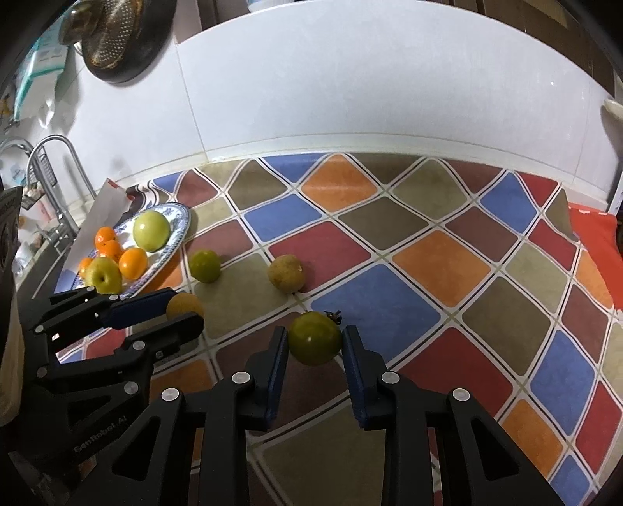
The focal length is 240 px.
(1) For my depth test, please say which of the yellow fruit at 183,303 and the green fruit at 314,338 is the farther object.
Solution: The yellow fruit.
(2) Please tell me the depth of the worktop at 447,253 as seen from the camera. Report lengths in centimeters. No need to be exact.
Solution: 18 cm.
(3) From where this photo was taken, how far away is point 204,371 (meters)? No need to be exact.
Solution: 0.14 m.
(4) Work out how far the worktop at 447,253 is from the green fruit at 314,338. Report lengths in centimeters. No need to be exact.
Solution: 14 cm.
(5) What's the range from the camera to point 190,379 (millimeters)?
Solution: 134 mm.
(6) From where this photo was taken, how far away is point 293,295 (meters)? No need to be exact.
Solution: 0.18 m.
